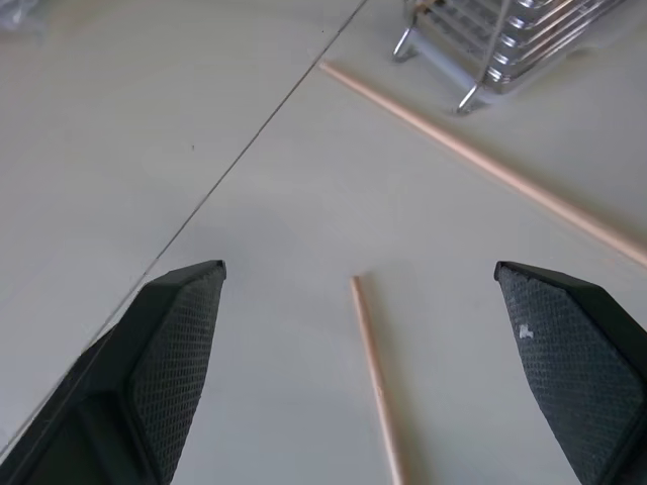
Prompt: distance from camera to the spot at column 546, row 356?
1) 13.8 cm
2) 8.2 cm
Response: 2) 8.2 cm

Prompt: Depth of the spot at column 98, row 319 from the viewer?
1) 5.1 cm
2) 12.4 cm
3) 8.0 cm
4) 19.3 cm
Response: 4) 19.3 cm

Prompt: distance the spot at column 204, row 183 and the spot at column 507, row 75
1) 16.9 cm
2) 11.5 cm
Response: 1) 16.9 cm

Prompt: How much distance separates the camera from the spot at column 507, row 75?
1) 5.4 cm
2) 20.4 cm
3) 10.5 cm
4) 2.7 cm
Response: 2) 20.4 cm

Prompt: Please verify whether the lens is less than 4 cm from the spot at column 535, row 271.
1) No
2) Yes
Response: 1) No

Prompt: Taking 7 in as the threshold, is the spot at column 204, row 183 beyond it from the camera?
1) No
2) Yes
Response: 2) Yes

